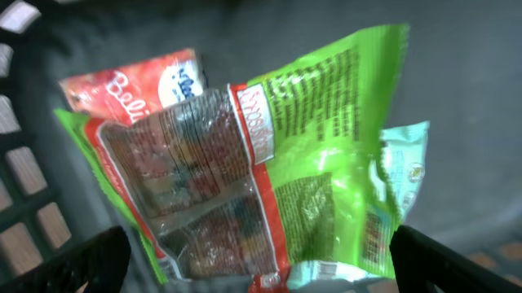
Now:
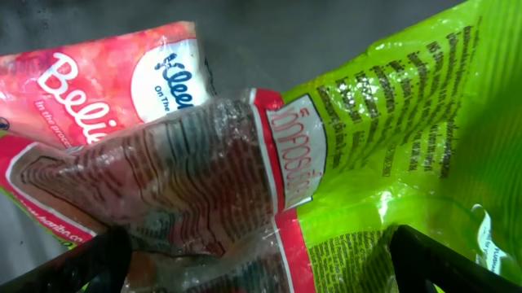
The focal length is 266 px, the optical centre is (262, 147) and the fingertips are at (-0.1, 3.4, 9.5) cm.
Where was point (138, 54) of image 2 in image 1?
[161, 70]
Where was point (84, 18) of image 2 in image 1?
[125, 48]
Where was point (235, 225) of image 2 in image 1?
[227, 174]
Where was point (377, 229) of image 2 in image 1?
[316, 174]
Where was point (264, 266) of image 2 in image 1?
[246, 202]
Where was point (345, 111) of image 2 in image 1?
[280, 93]
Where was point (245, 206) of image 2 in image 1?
[230, 156]
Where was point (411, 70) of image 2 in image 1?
[316, 72]
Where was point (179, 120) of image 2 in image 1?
[188, 103]
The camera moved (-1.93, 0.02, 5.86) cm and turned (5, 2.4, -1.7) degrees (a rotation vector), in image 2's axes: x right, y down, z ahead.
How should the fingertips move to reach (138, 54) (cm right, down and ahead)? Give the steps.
In image 1: (161, 70)
Lens distortion: small
Corrected for the turn = (161, 70) rotated by (-5, -2.4, 1.7) degrees = (152, 90)
Parallax in y = 90 - 54 = 36 px
Pixels from centre = 90 - 147 = -57 px
Depth = (focal length · move down - pixels from centre · move ahead) / parallax = (266 · 0.02 - (-57) · 5.86) / 36 = (5.32 - (-334.02)) / 36 = 339.34 / 36 = 9.4 cm
Right of the camera = (x - centre x) · depth / focal length = (138 - 262) · 9.4 / 266 = -4.4 cm
Down from the camera = (y - centre y) · depth / focal length = (54 - 147) · 9.4 / 266 = -3.3 cm
Offset = (right, down, depth) - fingertips = (-4.4, -3.3, 9.4) - (-0.1, 3.4, 9.5) = (-4.3, -6.7, -0.1) cm
Between the fingers? no
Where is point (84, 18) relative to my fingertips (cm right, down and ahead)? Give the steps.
In image 1: (125, 48)
Lens distortion: small
Corrected for the turn = (125, 48) rotated by (-5, -2.4, 1.7) degrees = (117, 68)
Parallax in y = 68 - 18 = 50 px
Pixels from centre = 68 - 147 = -79 px
Depth = (focal length · move down - pixels from centre · move ahead) / parallax = (266 · 0.02 - (-79) · 5.86) / 50 = (5.32 - (-462.94)) / 50 = 468.26 / 50 = 9.4 cm
Right of the camera = (x - centre x) · depth / focal length = (84 - 262) · 9.4 / 266 = -6.3 cm
Down from the camera = (y - centre y) · depth / focal length = (18 - 147) · 9.4 / 266 = -4.6 cm
Offset = (right, down, depth) - fingertips = (-6.3, -4.6, 9.4) - (-0.1, 3.4, 9.5) = (-6.2, -8.0, -0.1) cm
Between the fingers? no
